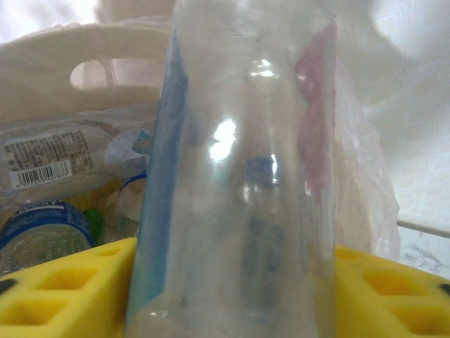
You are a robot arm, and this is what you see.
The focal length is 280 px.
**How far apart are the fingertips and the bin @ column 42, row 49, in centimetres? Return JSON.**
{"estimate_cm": 17.7}

